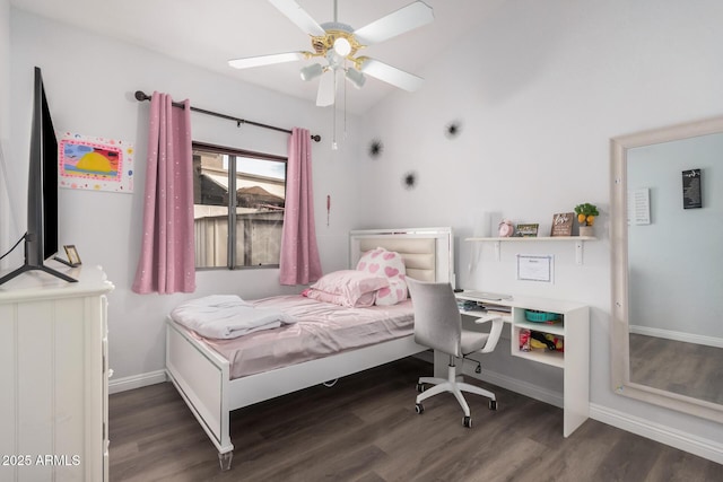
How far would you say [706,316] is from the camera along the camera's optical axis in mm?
2016

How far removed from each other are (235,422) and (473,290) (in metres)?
2.13

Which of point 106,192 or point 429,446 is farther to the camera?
point 106,192

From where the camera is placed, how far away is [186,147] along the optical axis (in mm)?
2973

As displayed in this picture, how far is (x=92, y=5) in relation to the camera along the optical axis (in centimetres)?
243

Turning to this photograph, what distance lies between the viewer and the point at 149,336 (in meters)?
2.92

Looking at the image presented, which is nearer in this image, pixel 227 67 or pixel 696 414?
pixel 696 414

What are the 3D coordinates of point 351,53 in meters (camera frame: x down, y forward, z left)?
(-1.13, 2.10, 0.06)

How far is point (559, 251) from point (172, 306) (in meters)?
3.17

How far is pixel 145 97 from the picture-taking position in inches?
111

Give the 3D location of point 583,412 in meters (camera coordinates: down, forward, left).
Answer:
(1.16, 2.37, -1.50)

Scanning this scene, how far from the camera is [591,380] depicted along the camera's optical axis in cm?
244

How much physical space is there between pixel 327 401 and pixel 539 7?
3.43 meters

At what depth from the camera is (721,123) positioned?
75.9 inches

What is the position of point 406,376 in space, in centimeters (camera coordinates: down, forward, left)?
(122, 315, -40)

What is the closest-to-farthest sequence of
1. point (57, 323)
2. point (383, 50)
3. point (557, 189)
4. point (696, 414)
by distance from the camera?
point (57, 323) → point (696, 414) → point (557, 189) → point (383, 50)

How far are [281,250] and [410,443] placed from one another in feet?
7.28

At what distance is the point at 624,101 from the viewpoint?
229 centimetres

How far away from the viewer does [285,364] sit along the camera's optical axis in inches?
82.8

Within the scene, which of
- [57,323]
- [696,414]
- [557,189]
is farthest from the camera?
[557,189]

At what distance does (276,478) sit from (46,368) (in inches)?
46.9

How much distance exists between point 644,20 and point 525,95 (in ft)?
2.58
